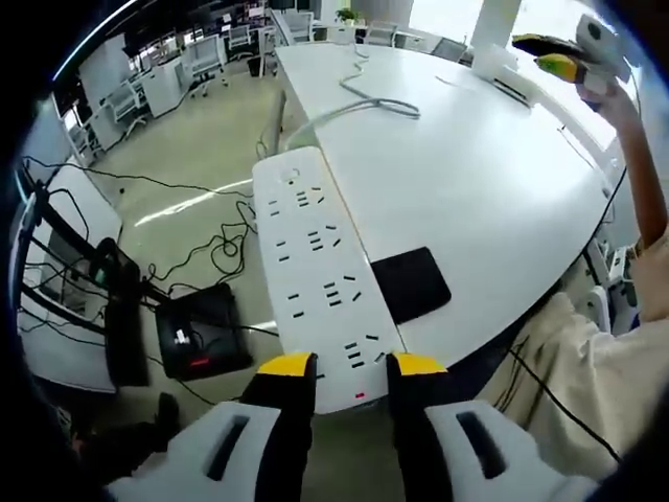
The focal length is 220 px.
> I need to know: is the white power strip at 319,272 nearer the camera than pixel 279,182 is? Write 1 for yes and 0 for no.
1
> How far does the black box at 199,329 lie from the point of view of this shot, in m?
Approximately 0.721m
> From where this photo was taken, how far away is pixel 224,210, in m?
Approximately 1.072m
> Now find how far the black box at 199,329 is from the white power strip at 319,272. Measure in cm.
Approximately 88.4cm
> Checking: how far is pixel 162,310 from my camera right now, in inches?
Approximately 27.7in
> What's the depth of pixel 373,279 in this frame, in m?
Approximately 0.148m
